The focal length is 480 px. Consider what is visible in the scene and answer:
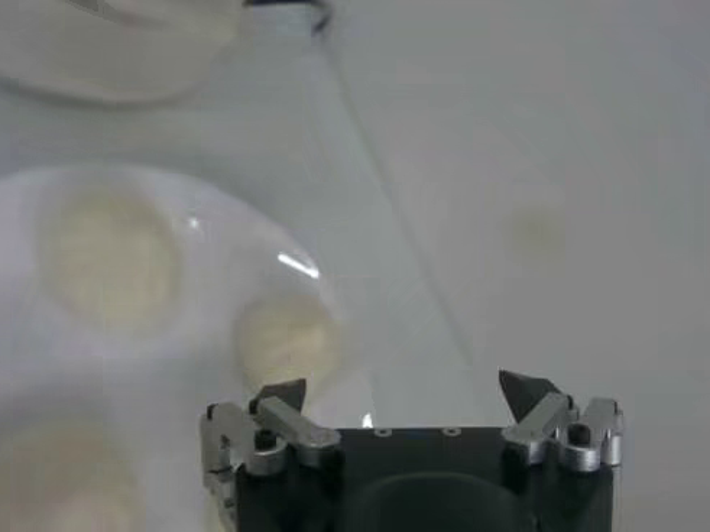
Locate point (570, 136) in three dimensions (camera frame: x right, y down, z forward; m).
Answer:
(0.209, -0.125, 0.450)

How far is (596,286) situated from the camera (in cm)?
45.3

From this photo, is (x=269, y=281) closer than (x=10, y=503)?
No

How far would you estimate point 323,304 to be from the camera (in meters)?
0.41

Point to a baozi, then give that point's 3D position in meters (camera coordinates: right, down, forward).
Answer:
(289, 339), at (-0.051, 0.058, 0.384)

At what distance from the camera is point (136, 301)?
1.054ft

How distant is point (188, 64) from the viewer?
0.45m

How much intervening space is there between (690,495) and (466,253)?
12.56 inches

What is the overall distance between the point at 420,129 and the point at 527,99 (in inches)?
4.96

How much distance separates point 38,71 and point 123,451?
0.26 meters

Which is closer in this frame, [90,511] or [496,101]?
[90,511]

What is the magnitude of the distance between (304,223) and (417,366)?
187 millimetres

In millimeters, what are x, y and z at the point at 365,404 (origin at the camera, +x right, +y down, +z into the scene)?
(9, 117, 403)

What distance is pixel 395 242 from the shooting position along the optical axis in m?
0.56

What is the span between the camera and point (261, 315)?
1.239 feet

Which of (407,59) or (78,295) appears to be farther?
(407,59)

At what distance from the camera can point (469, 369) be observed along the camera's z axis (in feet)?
1.81

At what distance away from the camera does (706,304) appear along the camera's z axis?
398 millimetres
